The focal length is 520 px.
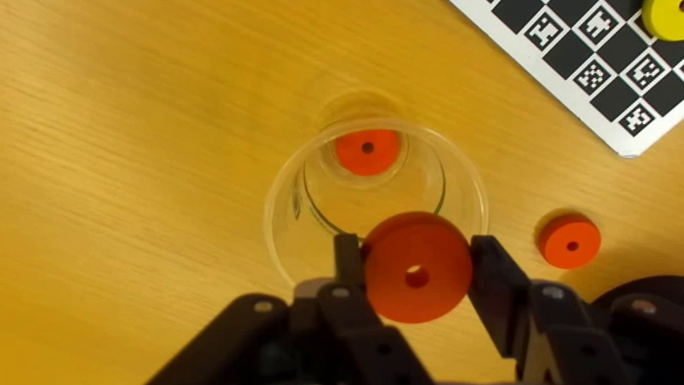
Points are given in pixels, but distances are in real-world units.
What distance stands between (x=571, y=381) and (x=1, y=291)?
1.288 feet

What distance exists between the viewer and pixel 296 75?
299 millimetres

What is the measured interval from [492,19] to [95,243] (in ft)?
0.935

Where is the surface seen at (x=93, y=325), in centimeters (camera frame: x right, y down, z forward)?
(-18.3, 9.8, 37.4)

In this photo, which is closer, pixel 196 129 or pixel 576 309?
pixel 576 309

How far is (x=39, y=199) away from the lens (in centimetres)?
32.9

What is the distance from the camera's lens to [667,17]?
0.891 feet

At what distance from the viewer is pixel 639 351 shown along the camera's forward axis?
0.116 metres

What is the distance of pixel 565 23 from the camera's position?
11.15 inches

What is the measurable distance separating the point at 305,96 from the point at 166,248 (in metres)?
0.142

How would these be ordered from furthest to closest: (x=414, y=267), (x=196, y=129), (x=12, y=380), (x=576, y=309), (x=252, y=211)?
(x=12, y=380) > (x=252, y=211) > (x=196, y=129) > (x=414, y=267) > (x=576, y=309)

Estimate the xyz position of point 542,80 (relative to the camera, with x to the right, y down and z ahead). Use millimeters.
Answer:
(113, -63, 297)

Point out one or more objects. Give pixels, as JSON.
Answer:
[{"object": "transparent cup", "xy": [334, 199]}]

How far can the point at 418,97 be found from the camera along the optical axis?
305 millimetres

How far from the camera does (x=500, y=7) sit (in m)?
0.280

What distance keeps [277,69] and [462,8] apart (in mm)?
106

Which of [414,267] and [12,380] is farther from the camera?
[12,380]

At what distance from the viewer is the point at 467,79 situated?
0.302 m
